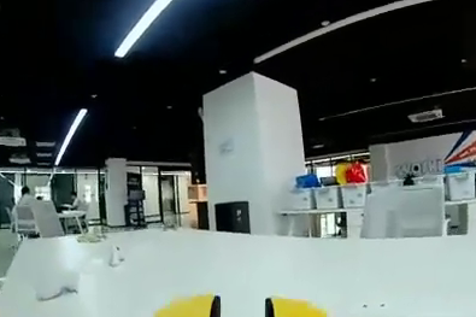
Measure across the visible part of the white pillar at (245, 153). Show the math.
Actual span ≈ 140.2 cm
Edge pixels: (206, 156), (302, 151)
Apparent span = √((302 − 206)² + (156 − 151)²) = 96 px
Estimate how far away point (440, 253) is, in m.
0.552
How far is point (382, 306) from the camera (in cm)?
36.8
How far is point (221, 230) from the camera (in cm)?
302.1
